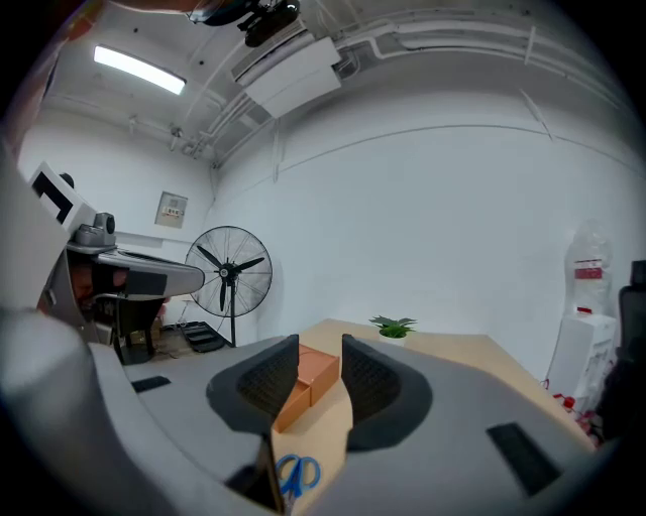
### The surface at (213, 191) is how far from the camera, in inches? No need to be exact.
Maybe 88 in.

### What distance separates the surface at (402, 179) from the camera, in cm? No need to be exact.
It's 84 cm away.

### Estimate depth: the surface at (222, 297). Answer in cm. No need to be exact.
It's about 108 cm away.

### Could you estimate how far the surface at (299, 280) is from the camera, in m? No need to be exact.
Roughly 1.15 m.

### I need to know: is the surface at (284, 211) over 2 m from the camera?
No

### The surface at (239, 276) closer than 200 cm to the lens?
Yes

